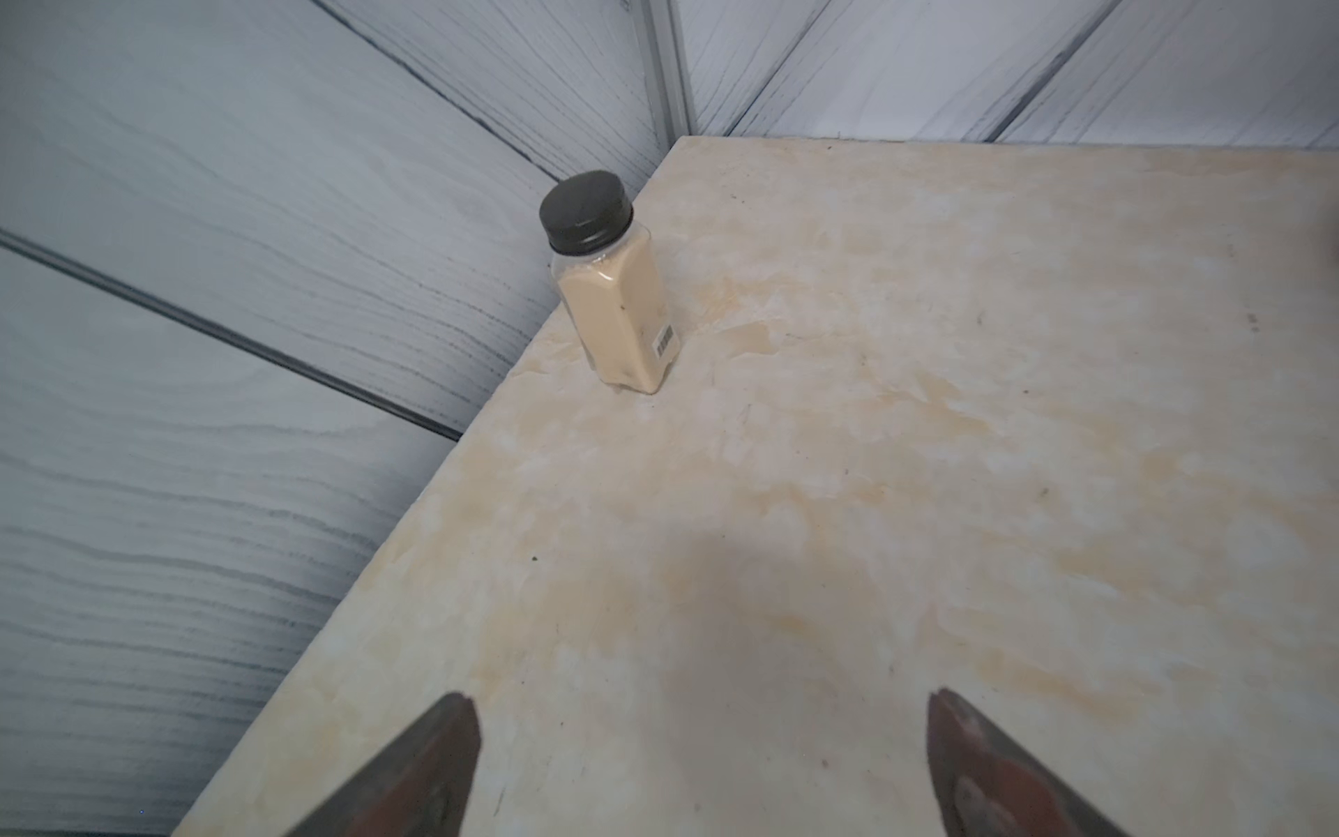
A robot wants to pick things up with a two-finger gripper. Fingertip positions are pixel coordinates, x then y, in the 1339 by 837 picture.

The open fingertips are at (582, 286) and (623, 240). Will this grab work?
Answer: No

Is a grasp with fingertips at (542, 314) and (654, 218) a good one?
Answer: Yes

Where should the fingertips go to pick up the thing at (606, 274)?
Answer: [[547, 321], [652, 212]]

